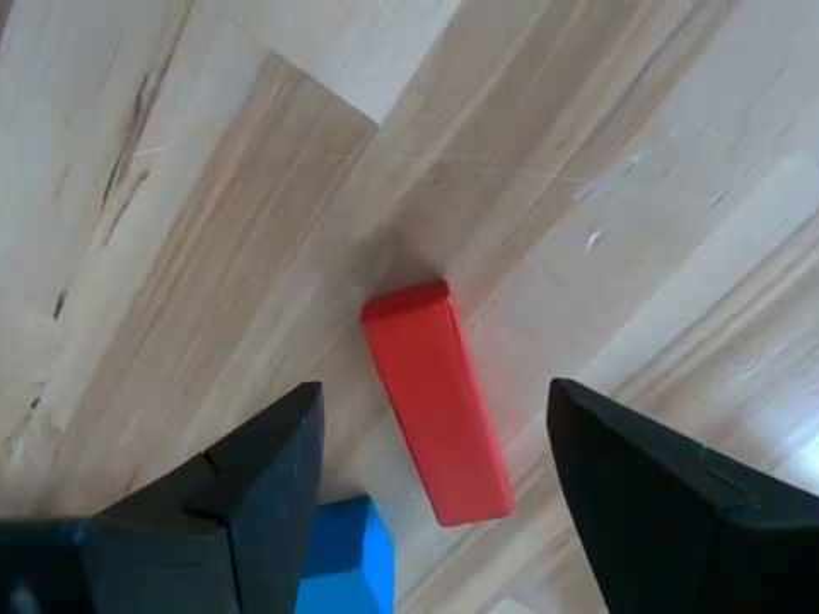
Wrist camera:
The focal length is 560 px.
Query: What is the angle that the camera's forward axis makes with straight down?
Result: About 24 deg.
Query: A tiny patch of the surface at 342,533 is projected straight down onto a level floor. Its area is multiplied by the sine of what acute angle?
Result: About 2 deg.
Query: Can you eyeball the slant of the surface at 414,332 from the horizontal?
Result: About 3 deg.
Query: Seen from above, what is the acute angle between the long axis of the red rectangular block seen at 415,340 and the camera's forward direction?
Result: About 17 deg.
